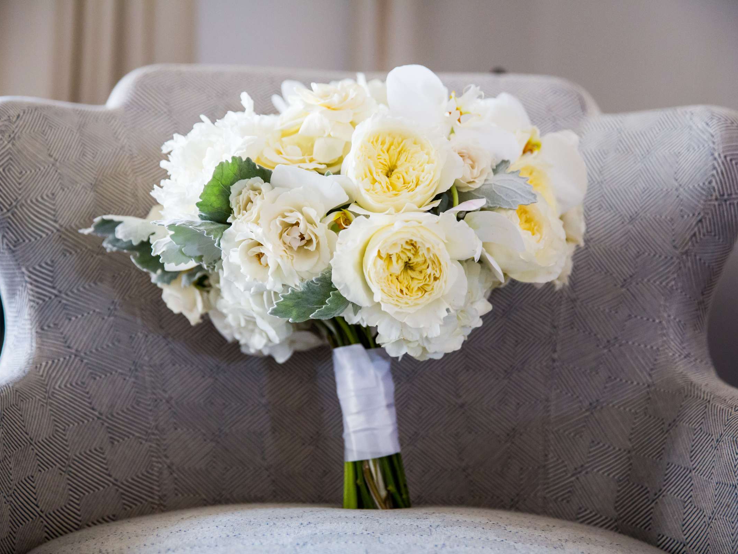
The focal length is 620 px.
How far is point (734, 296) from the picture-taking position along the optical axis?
1344 millimetres

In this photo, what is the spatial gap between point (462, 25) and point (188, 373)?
1247 millimetres

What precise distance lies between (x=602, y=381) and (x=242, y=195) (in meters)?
0.53

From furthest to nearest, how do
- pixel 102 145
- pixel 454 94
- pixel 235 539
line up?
1. pixel 102 145
2. pixel 454 94
3. pixel 235 539

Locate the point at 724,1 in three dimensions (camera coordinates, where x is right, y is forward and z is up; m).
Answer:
(0.78, 1.36, 0.61)

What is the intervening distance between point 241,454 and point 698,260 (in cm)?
63

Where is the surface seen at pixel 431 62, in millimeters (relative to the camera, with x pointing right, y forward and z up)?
(169, 1654, 574)

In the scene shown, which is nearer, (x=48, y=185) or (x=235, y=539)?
(x=235, y=539)

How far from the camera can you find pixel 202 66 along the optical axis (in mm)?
876

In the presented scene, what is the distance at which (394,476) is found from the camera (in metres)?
0.66

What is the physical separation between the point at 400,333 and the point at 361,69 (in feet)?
3.95

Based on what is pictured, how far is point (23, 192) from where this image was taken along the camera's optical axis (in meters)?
0.70

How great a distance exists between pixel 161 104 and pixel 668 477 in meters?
0.78

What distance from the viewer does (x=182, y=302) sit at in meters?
0.66

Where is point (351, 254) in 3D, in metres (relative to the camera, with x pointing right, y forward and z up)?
(-0.01, 0.50, 0.02)

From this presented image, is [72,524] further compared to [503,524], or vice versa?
[72,524]

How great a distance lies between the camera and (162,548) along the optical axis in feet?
1.70

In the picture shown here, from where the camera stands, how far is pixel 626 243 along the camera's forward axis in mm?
802

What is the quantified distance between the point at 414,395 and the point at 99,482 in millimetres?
401

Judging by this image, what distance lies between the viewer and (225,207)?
21.5 inches

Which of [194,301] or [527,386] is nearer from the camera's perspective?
[194,301]

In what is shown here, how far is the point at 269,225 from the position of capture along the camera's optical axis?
514 mm

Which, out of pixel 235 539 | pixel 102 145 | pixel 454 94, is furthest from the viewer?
pixel 102 145
